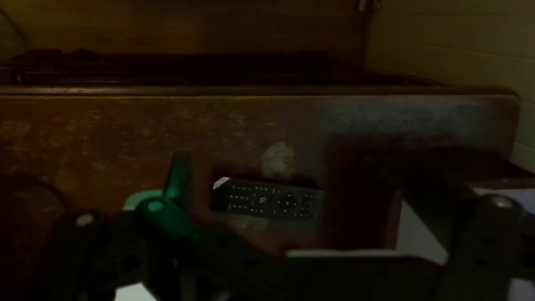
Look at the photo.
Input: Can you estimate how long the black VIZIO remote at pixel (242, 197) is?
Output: 15.7 centimetres.
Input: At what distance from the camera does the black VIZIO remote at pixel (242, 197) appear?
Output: 55.8 centimetres.
